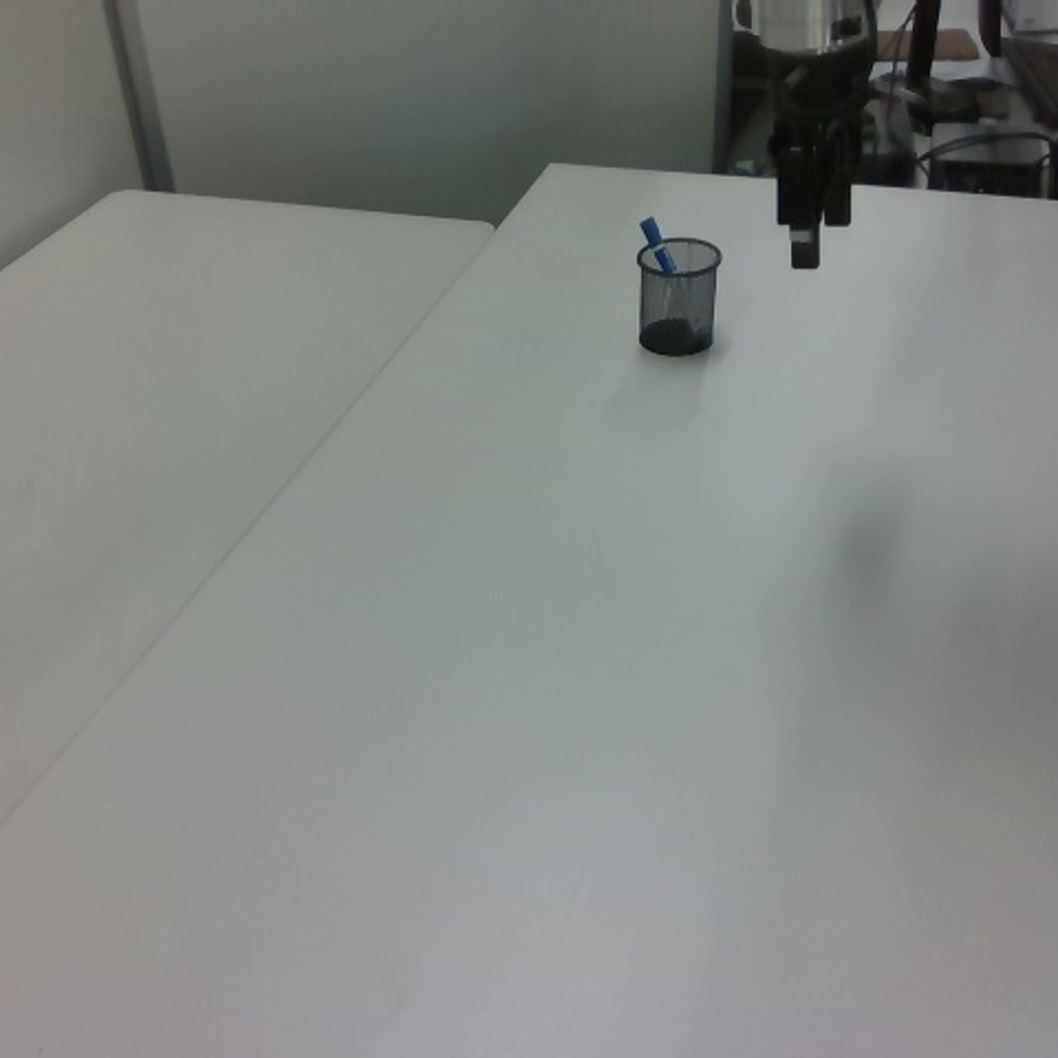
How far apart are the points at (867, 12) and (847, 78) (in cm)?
4.8
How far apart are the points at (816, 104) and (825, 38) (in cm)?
5.1
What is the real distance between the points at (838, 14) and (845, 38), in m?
0.019
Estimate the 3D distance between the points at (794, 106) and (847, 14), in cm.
7.6
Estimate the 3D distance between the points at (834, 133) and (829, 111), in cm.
4.4
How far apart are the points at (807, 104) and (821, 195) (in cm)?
7.0
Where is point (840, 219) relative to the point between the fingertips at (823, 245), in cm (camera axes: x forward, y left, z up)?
2.6, -2.2, 2.8
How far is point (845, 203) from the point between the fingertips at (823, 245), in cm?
4.8
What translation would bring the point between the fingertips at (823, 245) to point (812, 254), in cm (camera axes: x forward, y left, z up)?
-4.6, 2.1, -1.7
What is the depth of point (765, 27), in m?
1.010
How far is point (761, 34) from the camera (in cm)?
102.2
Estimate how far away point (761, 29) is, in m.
1.019
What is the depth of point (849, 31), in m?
0.976
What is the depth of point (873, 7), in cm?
99.3
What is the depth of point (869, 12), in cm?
98.9
